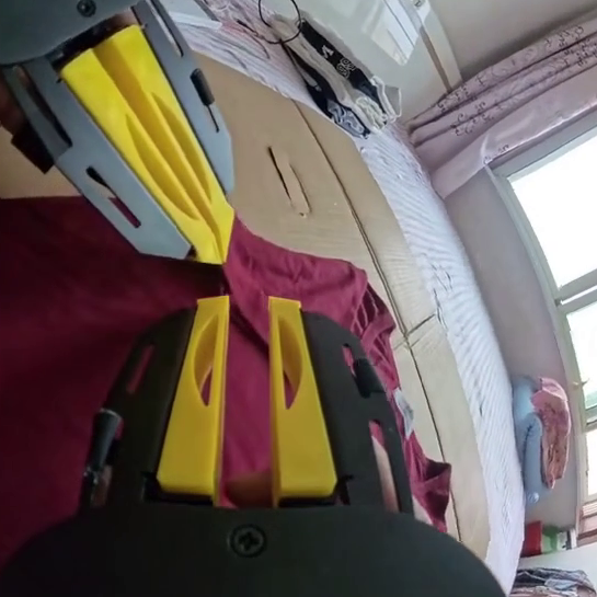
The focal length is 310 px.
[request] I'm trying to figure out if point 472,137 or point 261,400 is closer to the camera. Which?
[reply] point 261,400
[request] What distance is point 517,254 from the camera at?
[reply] approx. 2.52 m
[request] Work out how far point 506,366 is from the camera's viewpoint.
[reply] approx. 2.57 m
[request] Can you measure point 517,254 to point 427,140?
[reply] approx. 1.33 m
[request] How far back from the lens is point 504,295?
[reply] approx. 2.61 m
